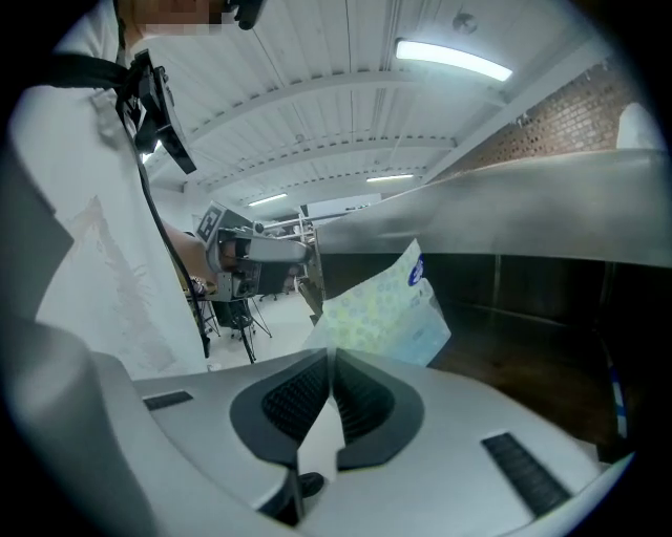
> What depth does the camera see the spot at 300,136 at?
2159 mm from the camera.
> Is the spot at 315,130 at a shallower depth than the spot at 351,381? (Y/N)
N
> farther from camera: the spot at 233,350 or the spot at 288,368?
It's the spot at 233,350.
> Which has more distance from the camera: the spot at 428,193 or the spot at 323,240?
The spot at 323,240 sits farther back.
